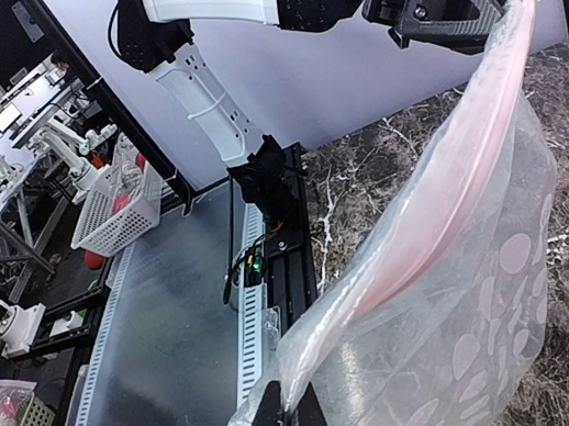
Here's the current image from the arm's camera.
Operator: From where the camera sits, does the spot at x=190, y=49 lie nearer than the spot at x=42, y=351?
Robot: Yes
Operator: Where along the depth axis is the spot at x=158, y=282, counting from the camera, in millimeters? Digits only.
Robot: 722
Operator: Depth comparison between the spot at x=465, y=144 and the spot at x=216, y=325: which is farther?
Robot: spot at x=216, y=325
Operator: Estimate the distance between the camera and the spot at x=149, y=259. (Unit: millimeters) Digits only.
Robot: 804
